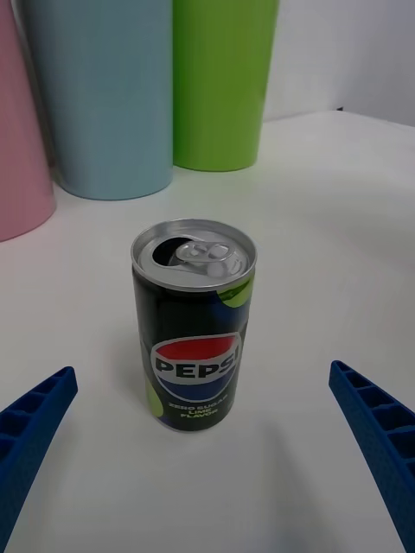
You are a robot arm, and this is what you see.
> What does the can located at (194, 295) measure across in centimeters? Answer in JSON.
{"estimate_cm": 4.9}
